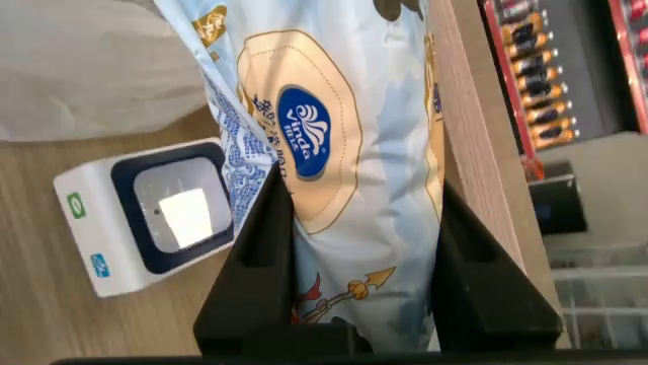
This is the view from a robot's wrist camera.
the scanner at pixel (152, 228) distance from lens: 9 inches
measured depth of the spot at (45, 240): 9 inches
the spot at (381, 158) depth value: 3 inches
